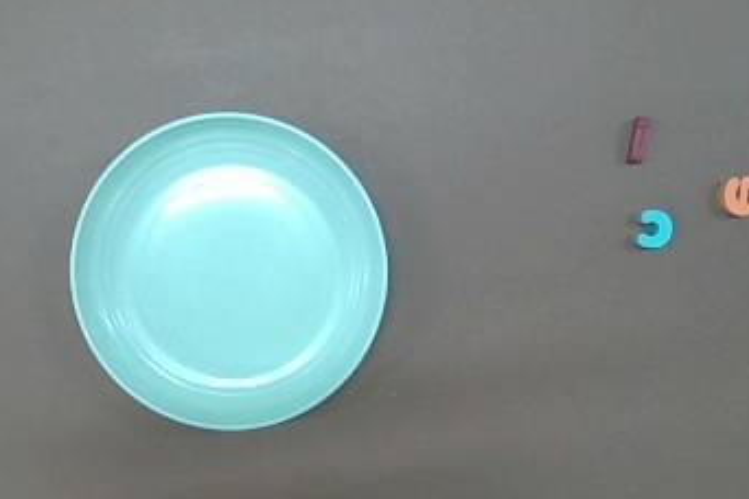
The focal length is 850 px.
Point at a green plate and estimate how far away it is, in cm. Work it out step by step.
Pixel: (226, 259)
Opposite edges: (228, 114), (228, 430)
Size in pixels = 430 − 114 = 316 px
Real size ≈ 19.7 cm
Depth = focal length × real size / size in pixels = 850 × 19.7 / 316 = 53.0 cm
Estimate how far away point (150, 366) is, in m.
0.55
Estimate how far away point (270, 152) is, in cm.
52.9
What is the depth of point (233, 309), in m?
0.55
